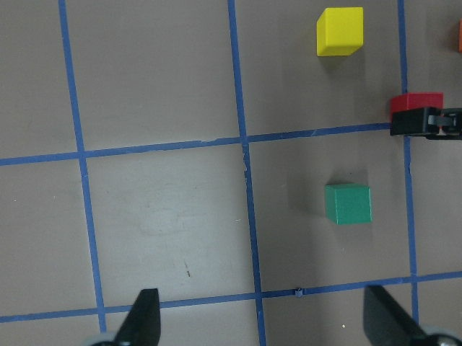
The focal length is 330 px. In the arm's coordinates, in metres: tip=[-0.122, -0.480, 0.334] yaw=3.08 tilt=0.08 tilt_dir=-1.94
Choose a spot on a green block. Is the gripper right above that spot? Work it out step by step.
Green block: at (349, 207)
Spot straight below the gripper: (237, 205)
Offset right in the image ≈ 0.148 m
Offset up in the image ≈ 0.001 m
Image right, in the arm's axes = (cos(yaw), sin(yaw)) = (cos(3.08), sin(3.08)) = (-0.998, 0.062)
Image up, in the arm's axes = (-sin(yaw), cos(yaw)) = (-0.062, -0.998)
Move = offset right × image right + offset up × image up = 0.148 × (-0.998, 0.062) + 0.001 × (-0.062, -0.998) = (-0.148, 0.008) m
Goal = tip + move = (-0.122, -0.480) + (-0.148, 0.008) = (-0.270, -0.472) m
Length of the move = √((-0.148)² + 0.008²) = 0.148 m
Lined up (within 0.02 m)? 0.148 ≥ 0.02, so no
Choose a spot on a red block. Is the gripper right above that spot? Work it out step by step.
Red block: at (408, 101)
Spot straight below the gripper: (237, 205)
Offset right in the image ≈ 0.226 m
Offset up in the image ≈ 0.141 m
Image right, in the arm's axes = (cos(yaw), sin(yaw)) = (cos(3.08), sin(3.08)) = (-0.998, 0.062)
Image up, in the arm's axes = (-sin(yaw), cos(yaw)) = (-0.062, -0.998)
Move = offset right × image right + offset up × image up = 0.226 × (-0.998, 0.062) + 0.141 × (-0.062, -0.998) = (-0.234, -0.127) m
Goal = tip + move = (-0.122, -0.480) + (-0.234, -0.127) = (-0.356, -0.607) m
Length of the move = √((-0.234)² + (-0.127)²) = 0.266 m
Lined up (within 0.02 m)? 0.266 ≥ 0.02, so no
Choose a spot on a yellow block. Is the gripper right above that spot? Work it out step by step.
Yellow block: at (341, 24)
Spot straight below the gripper: (237, 205)
Offset right in the image ≈ 0.135 m
Offset up in the image ≈ 0.240 m
Image right, in the arm's axes = (cos(yaw), sin(yaw)) = (cos(3.08), sin(3.08)) = (-0.998, 0.062)
Image up, in the arm's axes = (-sin(yaw), cos(yaw)) = (-0.062, -0.998)
Move = offset right × image right + offset up × image up = 0.135 × (-0.998, 0.062) + 0.240 × (-0.062, -0.998) = (-0.150, -0.231) m
Goal = tip + move = (-0.122, -0.480) + (-0.150, -0.231) = (-0.272, -0.711) m
Length of the move = √((-0.150)² + (-0.231)²) = 0.275 m
Lined up (within 0.02 m)? 0.275 ≥ 0.02, so no
